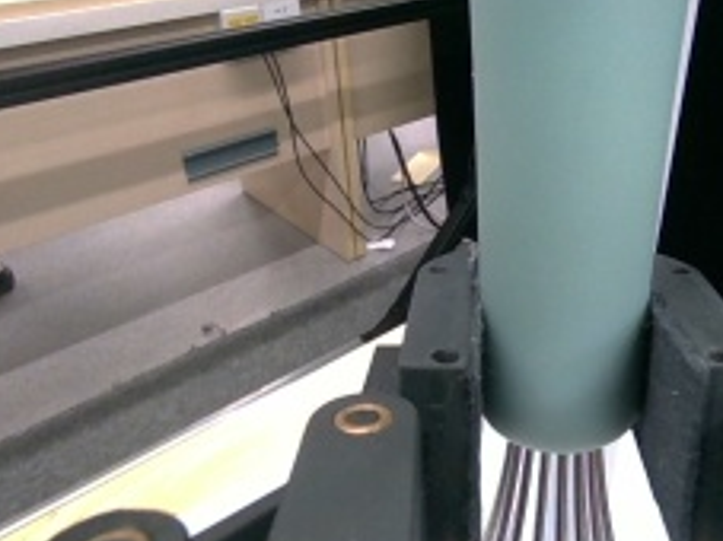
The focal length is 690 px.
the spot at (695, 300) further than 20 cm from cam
no
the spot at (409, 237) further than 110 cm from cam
yes
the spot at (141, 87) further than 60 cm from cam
yes
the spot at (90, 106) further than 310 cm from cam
no
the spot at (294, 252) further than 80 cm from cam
yes
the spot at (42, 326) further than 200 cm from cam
no
